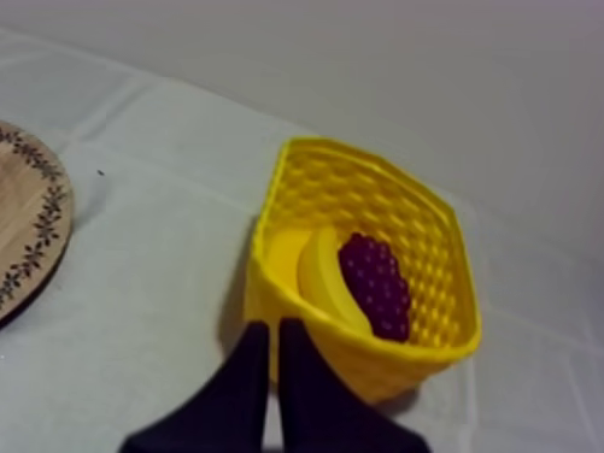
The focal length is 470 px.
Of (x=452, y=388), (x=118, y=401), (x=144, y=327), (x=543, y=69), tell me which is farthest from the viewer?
(x=543, y=69)

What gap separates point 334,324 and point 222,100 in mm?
450

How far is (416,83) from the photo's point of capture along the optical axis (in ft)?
2.008

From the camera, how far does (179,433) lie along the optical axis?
0.067 meters

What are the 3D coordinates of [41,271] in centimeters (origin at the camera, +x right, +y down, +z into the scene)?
(-19.9, 3.5, 31.9)

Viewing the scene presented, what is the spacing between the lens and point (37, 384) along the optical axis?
0.268 metres

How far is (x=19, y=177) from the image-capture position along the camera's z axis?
38.6 cm

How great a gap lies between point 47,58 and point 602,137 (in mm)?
833

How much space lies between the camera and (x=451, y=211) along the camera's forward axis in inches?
16.86

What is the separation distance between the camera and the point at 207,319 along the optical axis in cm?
36.6

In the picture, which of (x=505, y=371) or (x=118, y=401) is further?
(x=505, y=371)

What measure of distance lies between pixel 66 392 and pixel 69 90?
0.401 metres

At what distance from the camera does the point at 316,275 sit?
1.316 feet

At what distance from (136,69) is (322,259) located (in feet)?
1.370

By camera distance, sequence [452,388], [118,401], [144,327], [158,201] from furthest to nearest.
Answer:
[158,201] > [452,388] > [144,327] > [118,401]

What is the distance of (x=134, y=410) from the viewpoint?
28.6 centimetres

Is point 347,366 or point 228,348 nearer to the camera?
point 347,366

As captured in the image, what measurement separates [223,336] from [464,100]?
1.533 feet

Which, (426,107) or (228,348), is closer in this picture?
(228,348)

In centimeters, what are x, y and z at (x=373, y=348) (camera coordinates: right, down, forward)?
(4.3, 7.4, 27.5)

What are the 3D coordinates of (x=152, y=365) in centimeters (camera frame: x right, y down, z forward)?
(-10.8, 10.1, 31.6)

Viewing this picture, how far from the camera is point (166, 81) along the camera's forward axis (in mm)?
622

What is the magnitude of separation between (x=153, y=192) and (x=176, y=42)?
280 mm
